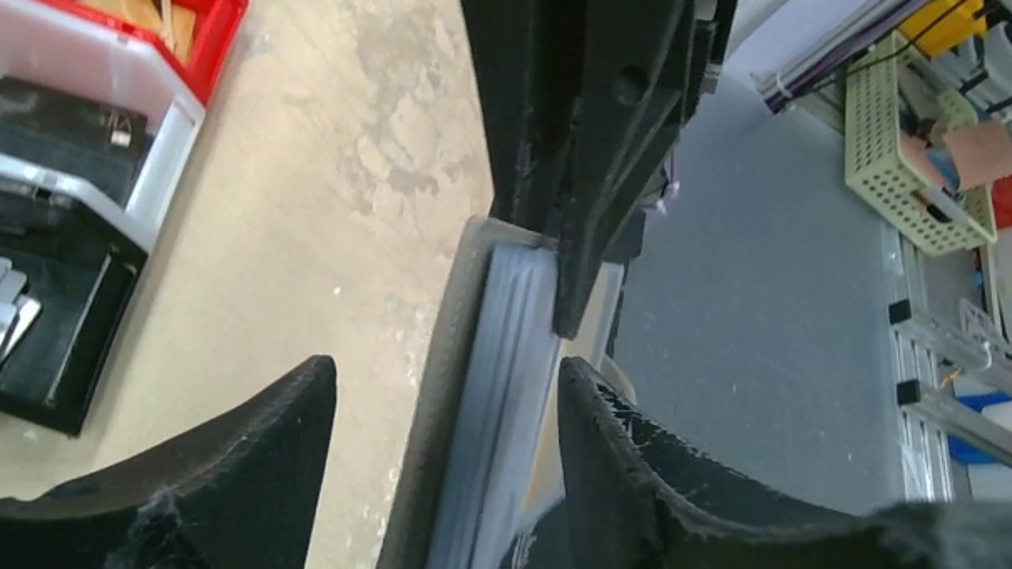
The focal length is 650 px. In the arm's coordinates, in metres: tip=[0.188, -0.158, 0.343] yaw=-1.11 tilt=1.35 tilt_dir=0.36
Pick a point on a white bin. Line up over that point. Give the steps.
White bin: pixel (67, 126)
Where the gripper would land: (449, 372)
Error right in the picture ≈ -0.167 m
Error up in the picture ≈ 0.244 m
Picture right, in the arm's axes = (cos(yaw), sin(yaw)) = (cos(-1.11), sin(-1.11)) = (0.445, -0.896)
Picture up, in the arm's axes = (-sin(yaw), cos(yaw)) = (0.896, 0.445)
Move = error right * picture right + error up * picture up = -0.167 * (0.445, -0.896) + 0.244 * (0.896, 0.445) = (0.144, 0.258) m
Goal = tip + move = (0.188, -0.158) + (0.144, 0.258) = (0.332, 0.100) m
Distance to move = sqrt(0.144^2 + 0.258^2) = 0.295 m
Lined up before moving (within 0.02 m)? 0.295 >= 0.02, so no
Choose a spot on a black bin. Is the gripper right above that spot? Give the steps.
Black bin: pixel (59, 360)
Where the gripper would land: (449, 372)
Error right in the picture ≈ -0.132 m
Error up in the picture ≈ 0.088 m
Picture right, in the arm's axes = (cos(yaw), sin(yaw)) = (cos(-1.11), sin(-1.11)) = (0.445, -0.896)
Picture up, in the arm's axes = (-sin(yaw), cos(yaw)) = (0.896, 0.445)
Move = error right * picture right + error up * picture up = -0.132 * (0.445, -0.896) + 0.088 * (0.896, 0.445) = (0.020, 0.157) m
Goal = tip + move = (0.188, -0.158) + (0.020, 0.157) = (0.208, -0.001) m
Distance to move = sqrt(0.020^2 + 0.157^2) = 0.158 m
Lined up (within 0.02 m)? 0.158 >= 0.02, so no
